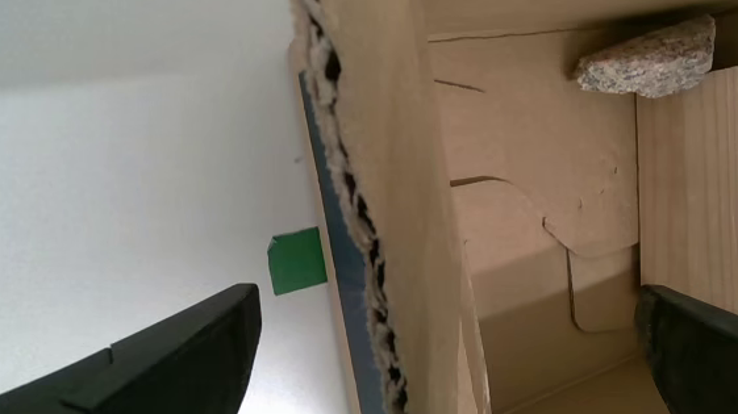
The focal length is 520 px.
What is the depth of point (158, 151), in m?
0.195
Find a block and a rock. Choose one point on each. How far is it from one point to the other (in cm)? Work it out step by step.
Block: at (711, 141), depth ≈ 25.5 cm
Rock: at (664, 62), depth ≈ 24.4 cm
Difference in the image plane ≈ 4.6 cm
Depth difference = 25.5 - 24.4 = 1.1 cm
Distance = √(difference in the image plane² + depth difference²) = √(4.6² + 1.1²) = 4.7 cm
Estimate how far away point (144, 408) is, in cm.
6.6
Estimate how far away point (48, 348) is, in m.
0.187
